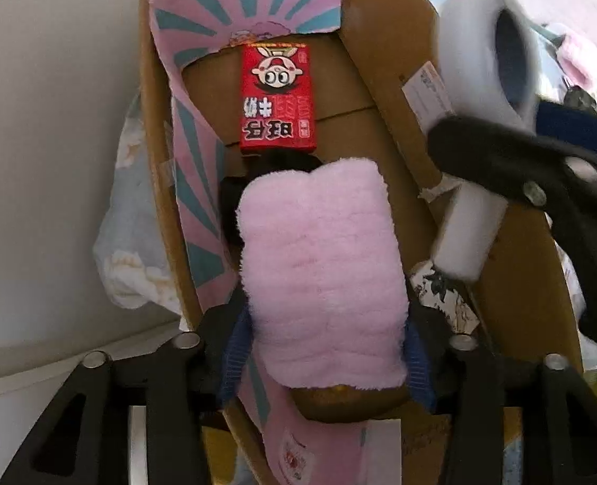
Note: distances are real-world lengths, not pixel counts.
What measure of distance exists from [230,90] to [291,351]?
0.220 meters

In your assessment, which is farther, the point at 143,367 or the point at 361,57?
the point at 361,57

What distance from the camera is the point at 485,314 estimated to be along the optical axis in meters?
0.215

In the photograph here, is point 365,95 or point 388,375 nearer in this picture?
point 388,375

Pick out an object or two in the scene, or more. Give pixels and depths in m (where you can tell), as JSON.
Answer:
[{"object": "red snack carton", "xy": [277, 98], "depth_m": 0.232}, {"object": "open brown cardboard box", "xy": [512, 276]}]

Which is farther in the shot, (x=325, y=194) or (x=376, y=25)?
(x=376, y=25)

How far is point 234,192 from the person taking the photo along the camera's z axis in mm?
215

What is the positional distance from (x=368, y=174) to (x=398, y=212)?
152 mm

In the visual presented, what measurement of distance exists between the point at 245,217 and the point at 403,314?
0.059 metres

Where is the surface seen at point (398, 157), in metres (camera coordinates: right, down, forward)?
(0.080, -0.068, 0.247)

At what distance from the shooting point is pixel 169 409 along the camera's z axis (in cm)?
5.6

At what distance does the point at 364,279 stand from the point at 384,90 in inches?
7.81

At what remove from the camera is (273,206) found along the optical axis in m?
0.103

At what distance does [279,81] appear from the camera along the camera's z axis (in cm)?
23.4

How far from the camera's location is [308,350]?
0.103 meters

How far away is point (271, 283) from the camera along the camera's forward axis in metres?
0.100

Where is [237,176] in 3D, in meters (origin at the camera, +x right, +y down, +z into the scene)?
(-0.045, -0.047, 0.231)

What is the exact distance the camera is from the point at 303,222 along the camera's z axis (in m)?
0.100
